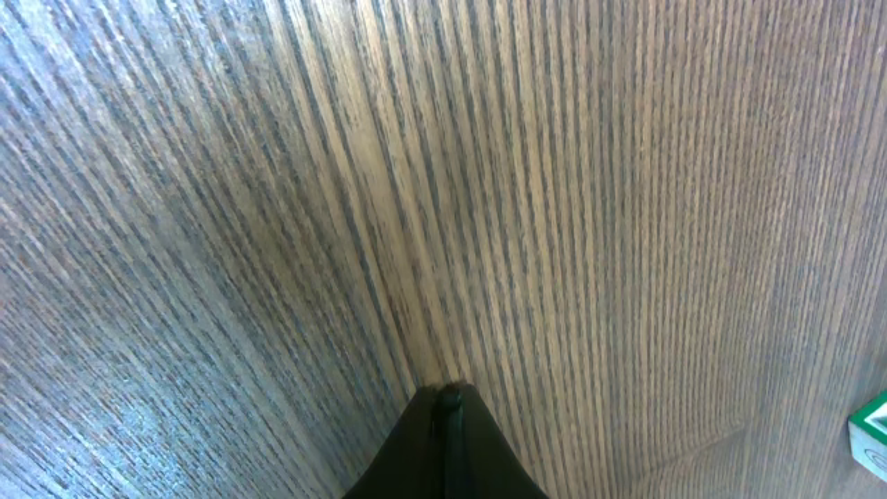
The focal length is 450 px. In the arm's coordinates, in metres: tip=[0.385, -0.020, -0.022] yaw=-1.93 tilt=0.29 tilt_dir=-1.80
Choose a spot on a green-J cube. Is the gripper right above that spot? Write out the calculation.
Green-J cube: at (866, 423)
Where the gripper would land: (438, 402)
Offset right in the picture ≈ 0.160 m
Offset up in the picture ≈ -0.051 m
Picture right, in the arm's axes = (cos(yaw), sin(yaw)) = (cos(-1.93), sin(-1.93)) = (-0.352, -0.936)
Picture up, in the arm's axes = (-sin(yaw), cos(yaw)) = (0.936, -0.352)
Move = offset right × picture right + offset up × picture up = 0.160 × (-0.352, -0.936) + (-0.051) × (0.936, -0.352) = (-0.104, -0.132) m
Goal = tip + move = (0.385, -0.020) + (-0.104, -0.132) = (0.281, -0.152) m
Distance to move = √((-0.104)² + (-0.132)²) = 0.168 m
Lined up (within 0.02 m)? 0.168 ≥ 0.02, so no
